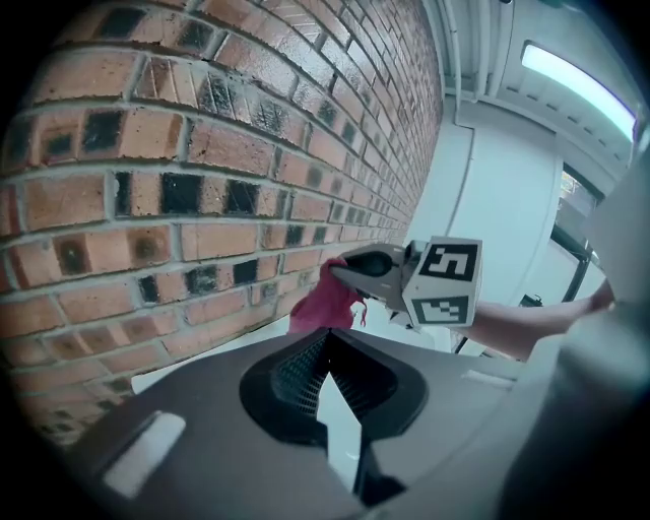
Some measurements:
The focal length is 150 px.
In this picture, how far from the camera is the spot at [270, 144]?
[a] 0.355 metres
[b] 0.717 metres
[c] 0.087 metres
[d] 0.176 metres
d

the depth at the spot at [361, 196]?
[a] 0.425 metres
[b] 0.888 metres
a

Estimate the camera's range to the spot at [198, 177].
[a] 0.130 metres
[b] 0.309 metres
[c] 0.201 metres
a

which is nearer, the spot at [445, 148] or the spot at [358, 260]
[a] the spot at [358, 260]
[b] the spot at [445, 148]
a

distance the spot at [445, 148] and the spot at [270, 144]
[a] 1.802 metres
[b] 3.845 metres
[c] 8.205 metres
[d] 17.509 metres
a

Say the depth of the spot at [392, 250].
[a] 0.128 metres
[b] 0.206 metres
b

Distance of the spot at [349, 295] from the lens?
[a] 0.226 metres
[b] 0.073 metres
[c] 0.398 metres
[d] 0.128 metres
a

